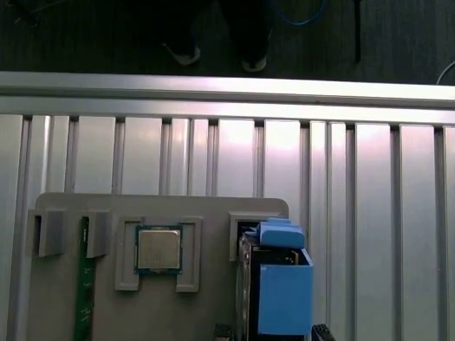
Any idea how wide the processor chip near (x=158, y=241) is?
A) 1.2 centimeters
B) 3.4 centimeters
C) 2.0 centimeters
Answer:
B
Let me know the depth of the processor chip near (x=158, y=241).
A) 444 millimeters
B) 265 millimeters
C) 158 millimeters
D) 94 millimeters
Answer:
B
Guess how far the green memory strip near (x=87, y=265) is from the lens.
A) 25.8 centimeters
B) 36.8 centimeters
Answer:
A
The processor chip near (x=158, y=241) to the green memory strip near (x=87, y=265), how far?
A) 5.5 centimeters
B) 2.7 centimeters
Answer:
A
